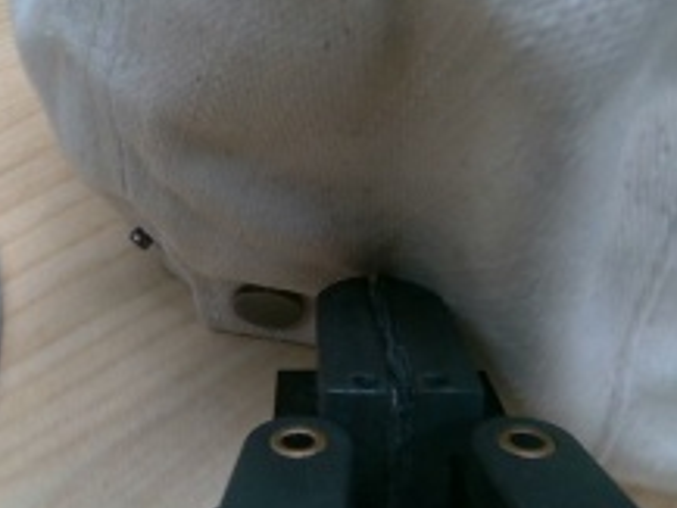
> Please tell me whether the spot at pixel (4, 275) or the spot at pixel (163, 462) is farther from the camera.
the spot at pixel (4, 275)
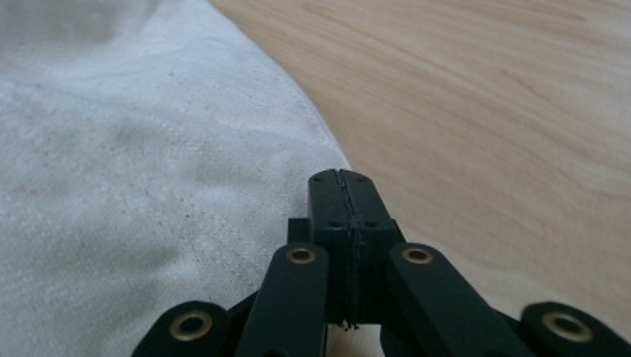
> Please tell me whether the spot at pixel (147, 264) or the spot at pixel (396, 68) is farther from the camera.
the spot at pixel (396, 68)
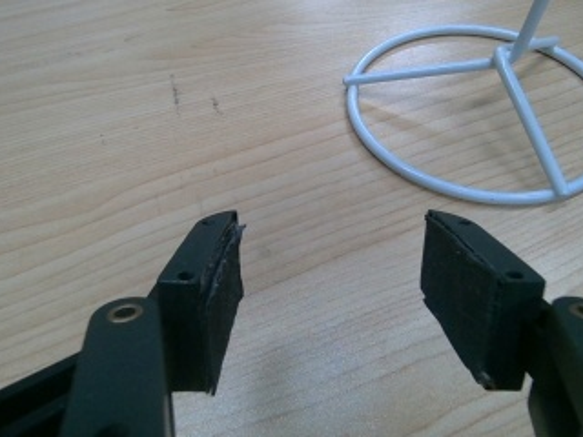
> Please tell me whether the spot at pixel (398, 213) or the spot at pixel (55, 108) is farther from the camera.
the spot at pixel (55, 108)
